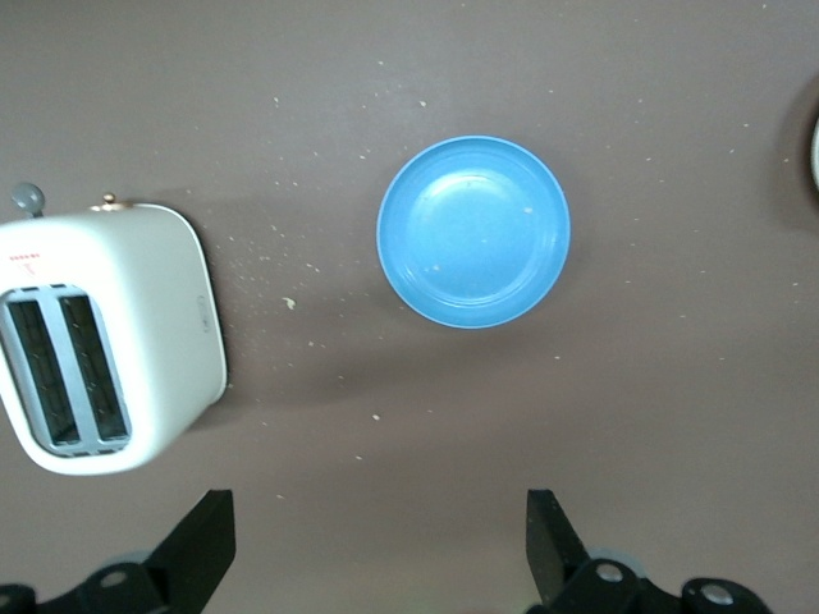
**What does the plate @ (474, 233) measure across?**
Approx. 19.8 centimeters

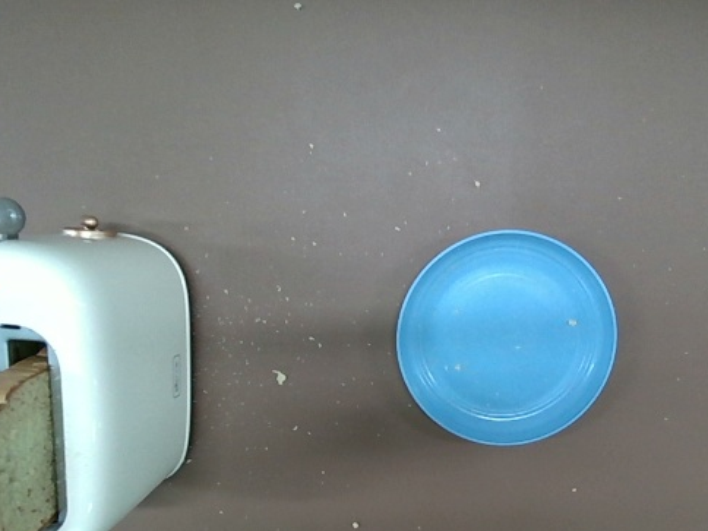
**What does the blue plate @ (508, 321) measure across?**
Approx. 19.9 centimeters

